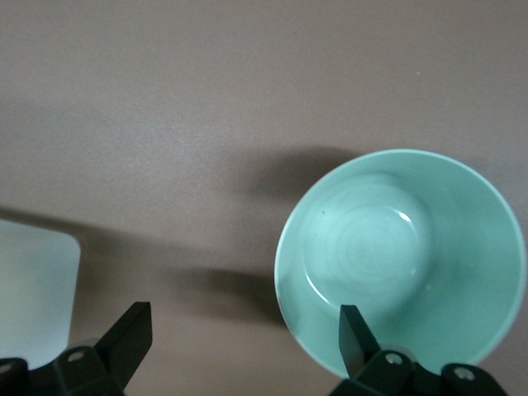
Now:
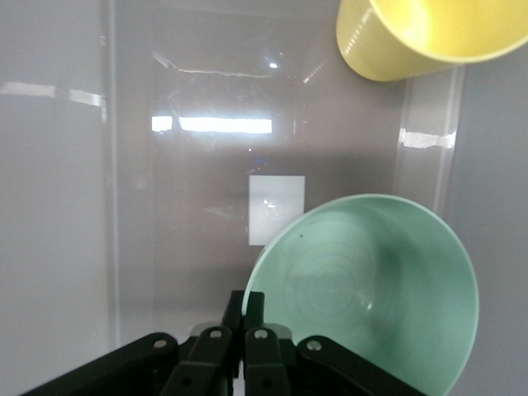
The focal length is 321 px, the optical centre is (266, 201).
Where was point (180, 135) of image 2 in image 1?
out of view
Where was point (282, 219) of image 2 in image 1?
out of view
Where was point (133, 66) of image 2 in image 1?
out of view
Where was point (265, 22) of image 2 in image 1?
out of view
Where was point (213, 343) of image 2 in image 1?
on the gripper
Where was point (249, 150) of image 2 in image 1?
out of view
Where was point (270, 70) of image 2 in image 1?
out of view
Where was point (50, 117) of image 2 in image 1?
out of view
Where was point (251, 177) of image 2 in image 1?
out of view
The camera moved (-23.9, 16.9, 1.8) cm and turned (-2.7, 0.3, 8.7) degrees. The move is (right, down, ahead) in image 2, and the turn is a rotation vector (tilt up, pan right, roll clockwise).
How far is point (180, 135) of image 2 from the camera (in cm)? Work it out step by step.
Match in image 1: out of view, so can't triangulate
Estimated depth ~ 20.1 cm
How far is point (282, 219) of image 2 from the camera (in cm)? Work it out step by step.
Match in image 1: out of view, so can't triangulate
Estimated depth ~ 20.9 cm
